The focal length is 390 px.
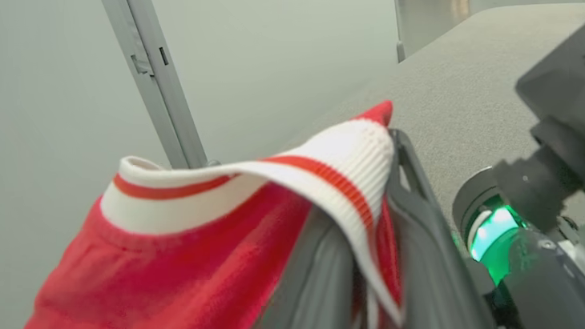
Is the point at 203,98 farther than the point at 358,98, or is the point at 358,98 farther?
the point at 203,98

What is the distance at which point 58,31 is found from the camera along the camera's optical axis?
2.111 feet

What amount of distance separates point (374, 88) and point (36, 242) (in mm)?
605

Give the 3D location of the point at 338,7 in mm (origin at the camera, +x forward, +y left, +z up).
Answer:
(1130, -135, 472)

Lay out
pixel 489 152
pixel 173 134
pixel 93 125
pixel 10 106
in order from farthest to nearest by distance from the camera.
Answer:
1. pixel 173 134
2. pixel 93 125
3. pixel 10 106
4. pixel 489 152

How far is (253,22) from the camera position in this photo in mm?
909

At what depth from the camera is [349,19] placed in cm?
117.6

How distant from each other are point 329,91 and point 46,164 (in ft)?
2.401

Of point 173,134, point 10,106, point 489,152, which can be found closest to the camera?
point 489,152

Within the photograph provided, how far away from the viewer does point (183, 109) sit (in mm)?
832

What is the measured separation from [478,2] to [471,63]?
2.843m

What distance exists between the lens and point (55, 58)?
650mm

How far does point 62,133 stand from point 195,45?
289 mm

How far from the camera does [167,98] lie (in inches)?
31.66

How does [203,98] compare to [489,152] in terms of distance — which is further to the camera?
[203,98]

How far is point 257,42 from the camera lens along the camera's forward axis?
93.2 centimetres

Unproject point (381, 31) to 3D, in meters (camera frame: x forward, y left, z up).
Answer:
(1.327, -0.312, 0.474)

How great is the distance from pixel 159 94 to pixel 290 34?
0.383 metres

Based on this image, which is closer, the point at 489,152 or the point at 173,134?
the point at 489,152

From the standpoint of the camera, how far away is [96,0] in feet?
2.213

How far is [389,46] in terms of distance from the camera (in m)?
1.386

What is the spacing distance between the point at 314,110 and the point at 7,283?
0.749m

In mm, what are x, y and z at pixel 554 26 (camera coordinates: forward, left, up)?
(785, -601, 316)
